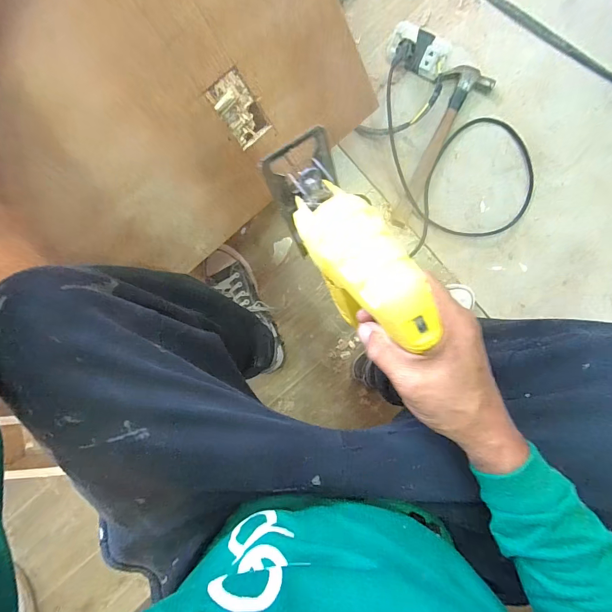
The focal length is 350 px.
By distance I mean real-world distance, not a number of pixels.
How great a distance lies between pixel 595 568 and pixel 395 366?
7.82 inches

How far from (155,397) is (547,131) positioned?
83.5 centimetres

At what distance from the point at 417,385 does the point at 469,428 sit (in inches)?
2.08

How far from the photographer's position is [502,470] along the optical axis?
263 millimetres

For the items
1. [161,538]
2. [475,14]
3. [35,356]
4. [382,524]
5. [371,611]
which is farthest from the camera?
[475,14]

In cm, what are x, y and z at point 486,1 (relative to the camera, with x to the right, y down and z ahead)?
(34.6, -58.4, 67.6)

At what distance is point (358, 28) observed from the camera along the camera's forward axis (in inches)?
28.09

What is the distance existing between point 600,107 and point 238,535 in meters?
0.940

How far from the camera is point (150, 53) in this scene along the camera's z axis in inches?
14.16

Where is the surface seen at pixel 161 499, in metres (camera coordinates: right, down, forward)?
(-0.145, 0.195, 0.354)

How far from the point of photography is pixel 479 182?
28.02 inches

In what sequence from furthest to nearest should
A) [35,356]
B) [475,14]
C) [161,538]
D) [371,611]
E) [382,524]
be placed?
[475,14], [161,538], [382,524], [35,356], [371,611]

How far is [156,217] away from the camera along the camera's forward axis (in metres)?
0.452

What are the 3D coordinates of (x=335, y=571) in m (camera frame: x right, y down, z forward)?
(0.022, 0.192, 0.255)

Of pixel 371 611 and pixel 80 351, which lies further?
pixel 80 351

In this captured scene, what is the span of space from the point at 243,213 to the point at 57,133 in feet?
0.718

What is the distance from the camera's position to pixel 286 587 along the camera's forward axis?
241mm

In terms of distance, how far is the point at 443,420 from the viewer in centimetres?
26.6

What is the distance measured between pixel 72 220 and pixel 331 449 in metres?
0.392

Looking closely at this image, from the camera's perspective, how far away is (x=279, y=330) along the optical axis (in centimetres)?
77.3

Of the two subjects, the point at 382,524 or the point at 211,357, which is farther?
the point at 211,357

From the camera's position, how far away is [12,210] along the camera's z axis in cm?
39.0

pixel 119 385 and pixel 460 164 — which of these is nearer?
pixel 119 385
